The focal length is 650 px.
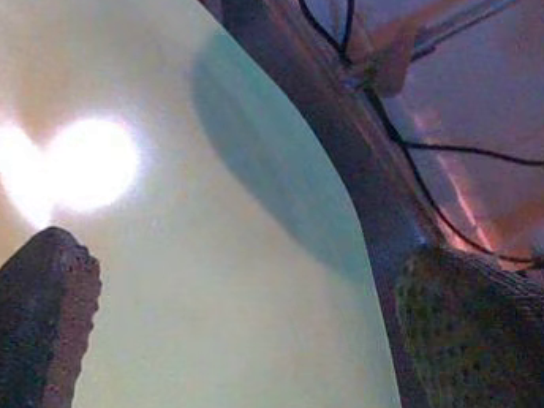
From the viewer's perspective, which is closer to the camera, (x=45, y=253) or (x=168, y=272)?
(x=45, y=253)

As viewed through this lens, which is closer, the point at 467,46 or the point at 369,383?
the point at 369,383

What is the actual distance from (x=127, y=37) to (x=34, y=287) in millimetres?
149

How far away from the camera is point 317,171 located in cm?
29.4

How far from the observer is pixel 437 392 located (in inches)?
3.67

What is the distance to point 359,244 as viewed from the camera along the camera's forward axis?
0.294 m

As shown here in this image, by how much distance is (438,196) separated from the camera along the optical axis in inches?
31.70

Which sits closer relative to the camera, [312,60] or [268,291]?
[268,291]

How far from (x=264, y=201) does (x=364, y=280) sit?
0.201 feet

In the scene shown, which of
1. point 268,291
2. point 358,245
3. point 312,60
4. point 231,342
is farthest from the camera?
point 312,60

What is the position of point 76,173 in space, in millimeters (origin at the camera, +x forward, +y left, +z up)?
(156, 49, 8)

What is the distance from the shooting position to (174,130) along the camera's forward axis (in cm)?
21.7

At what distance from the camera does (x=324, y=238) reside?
0.276 m

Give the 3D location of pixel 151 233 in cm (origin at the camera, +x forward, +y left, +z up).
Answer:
(17.5, 3.4, -0.9)

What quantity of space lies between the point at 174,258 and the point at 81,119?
47 millimetres

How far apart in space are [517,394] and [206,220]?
0.473 ft

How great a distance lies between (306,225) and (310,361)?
6.8 cm

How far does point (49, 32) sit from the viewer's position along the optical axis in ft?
0.555

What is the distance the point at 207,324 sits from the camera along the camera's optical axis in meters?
0.178

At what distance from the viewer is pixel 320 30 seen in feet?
2.040

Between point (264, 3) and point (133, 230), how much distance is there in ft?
1.248

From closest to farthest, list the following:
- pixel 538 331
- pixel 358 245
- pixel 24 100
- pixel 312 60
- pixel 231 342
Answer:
pixel 538 331 → pixel 24 100 → pixel 231 342 → pixel 358 245 → pixel 312 60

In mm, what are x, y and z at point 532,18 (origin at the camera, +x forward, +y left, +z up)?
(645, -247, 178)
